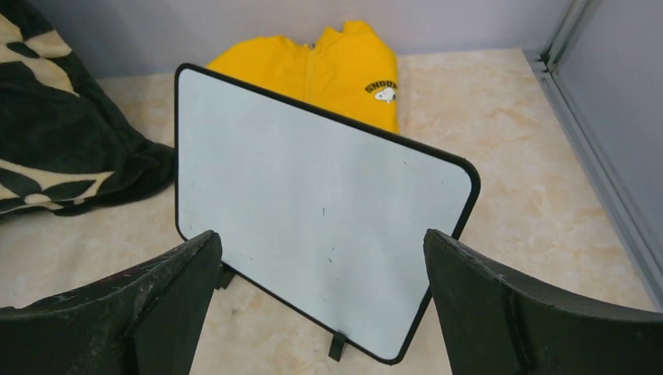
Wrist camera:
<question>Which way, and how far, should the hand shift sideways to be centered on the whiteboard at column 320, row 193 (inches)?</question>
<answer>Just about 0.2 inches to the left.</answer>
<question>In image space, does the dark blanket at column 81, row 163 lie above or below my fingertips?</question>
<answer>The dark blanket at column 81, row 163 appears above the fingertips in the image.</answer>
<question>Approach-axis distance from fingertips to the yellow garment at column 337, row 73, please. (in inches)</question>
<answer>Around 15.1 inches forward.</answer>
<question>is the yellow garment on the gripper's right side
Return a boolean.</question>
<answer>True</answer>
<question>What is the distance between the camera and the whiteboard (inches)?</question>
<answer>11.4 inches or so.</answer>
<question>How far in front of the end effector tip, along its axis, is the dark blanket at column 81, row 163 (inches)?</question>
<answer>8.9 inches forward.</answer>
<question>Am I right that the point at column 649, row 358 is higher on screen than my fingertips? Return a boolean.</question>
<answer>False.</answer>
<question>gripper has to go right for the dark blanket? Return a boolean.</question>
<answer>False</answer>
